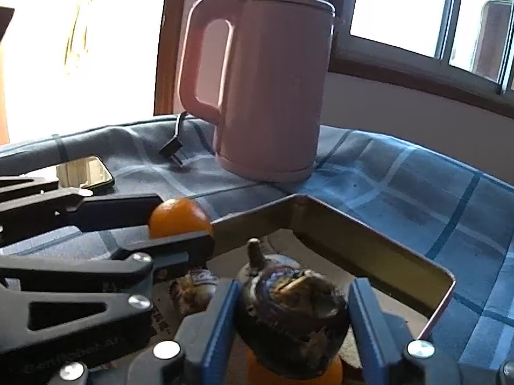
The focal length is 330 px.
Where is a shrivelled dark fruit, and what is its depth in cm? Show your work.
Pixel: (290, 312)
Opposite edges: (241, 292), (340, 347)
Size in the image = √((340 - 241)² + (347 - 292)²) = 113 px
Actual size ≈ 3.8 cm
Depth = focal length · actual size / size in the image = 330 · 3.8 / 113 = 11.1 cm
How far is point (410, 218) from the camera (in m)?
0.361
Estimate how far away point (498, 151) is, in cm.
159.7
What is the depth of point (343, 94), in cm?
117.8
